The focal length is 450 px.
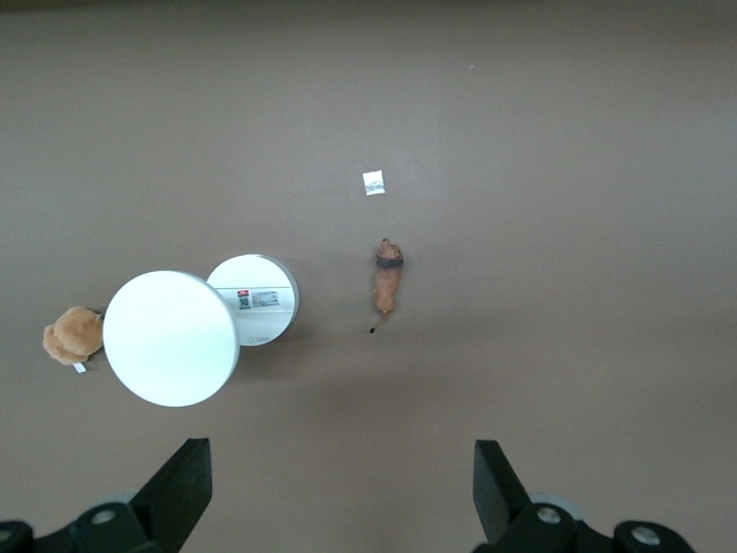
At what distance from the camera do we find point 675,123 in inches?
22.92

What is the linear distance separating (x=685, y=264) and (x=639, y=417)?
22.2 cm

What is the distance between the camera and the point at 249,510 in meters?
0.64

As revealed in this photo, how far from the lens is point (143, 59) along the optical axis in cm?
57.5

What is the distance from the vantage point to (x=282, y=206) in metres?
0.59

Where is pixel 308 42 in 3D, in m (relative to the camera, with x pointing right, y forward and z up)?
(-0.083, 0.572, 0.309)

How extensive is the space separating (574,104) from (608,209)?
14.5cm

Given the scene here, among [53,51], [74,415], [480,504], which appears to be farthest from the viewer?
[74,415]

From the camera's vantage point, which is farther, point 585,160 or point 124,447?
point 124,447

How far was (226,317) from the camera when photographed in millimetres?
368

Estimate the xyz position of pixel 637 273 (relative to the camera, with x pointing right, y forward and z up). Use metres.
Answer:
(0.361, 0.602, 0.011)

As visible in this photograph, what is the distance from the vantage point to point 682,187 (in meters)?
0.59

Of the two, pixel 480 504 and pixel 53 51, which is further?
pixel 53 51

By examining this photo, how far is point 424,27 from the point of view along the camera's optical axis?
22.44 inches

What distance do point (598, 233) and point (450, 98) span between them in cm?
26.7

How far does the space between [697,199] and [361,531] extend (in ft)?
2.15

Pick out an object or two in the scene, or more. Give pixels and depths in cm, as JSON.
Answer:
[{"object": "small brown plush bear", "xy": [69, 335], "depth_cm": 57.4}, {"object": "tiny orange-brown lion statue", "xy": [387, 277], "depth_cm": 54.6}, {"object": "tilted disc", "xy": [173, 338], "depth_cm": 37.4}, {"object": "brown table", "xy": [575, 137], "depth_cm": 58.4}]

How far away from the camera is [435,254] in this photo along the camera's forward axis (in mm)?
601
